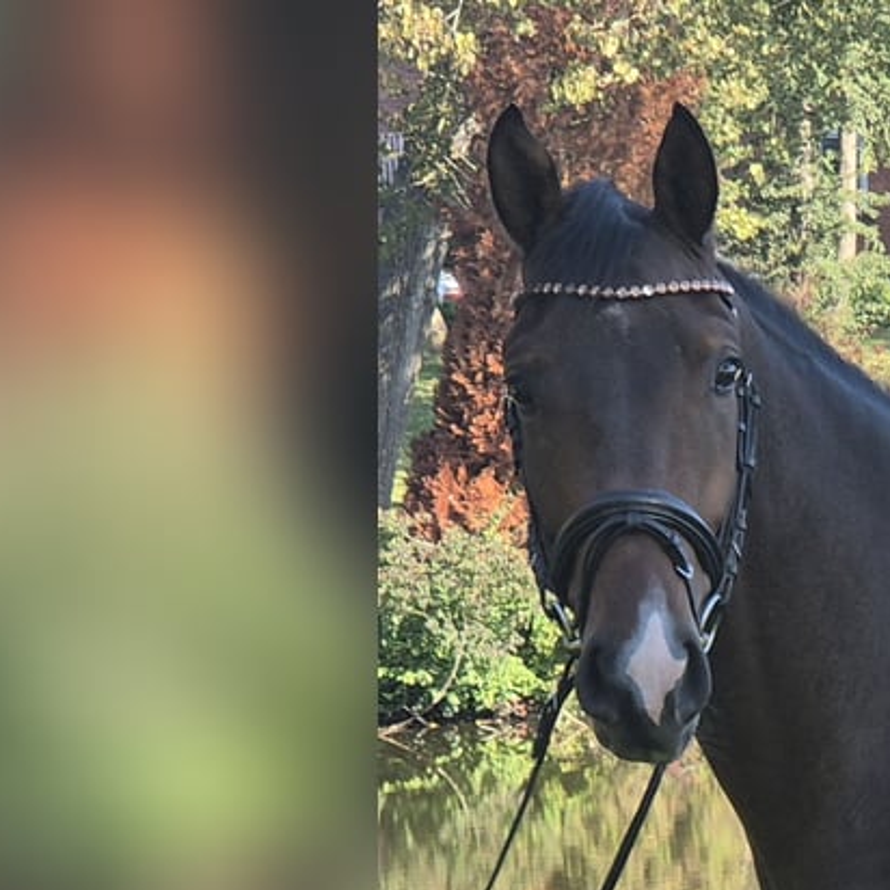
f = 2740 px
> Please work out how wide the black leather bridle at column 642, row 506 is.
That'd be about 0.7 feet.
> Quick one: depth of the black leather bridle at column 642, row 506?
Maybe 8.6 feet.
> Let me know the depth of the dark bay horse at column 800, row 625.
The camera is 9.2 feet from the dark bay horse at column 800, row 625.
